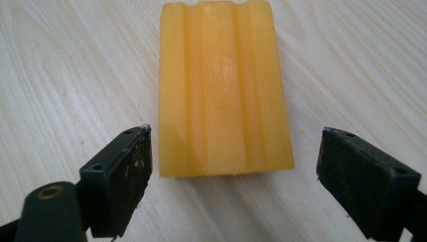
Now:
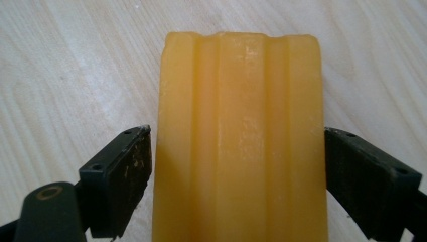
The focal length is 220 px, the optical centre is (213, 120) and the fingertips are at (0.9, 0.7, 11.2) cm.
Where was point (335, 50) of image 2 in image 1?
[285, 14]
